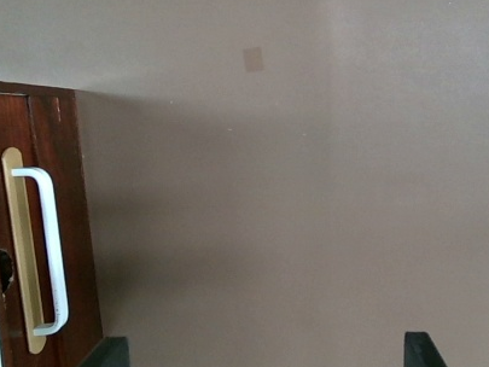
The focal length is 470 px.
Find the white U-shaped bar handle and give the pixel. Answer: (54, 250)
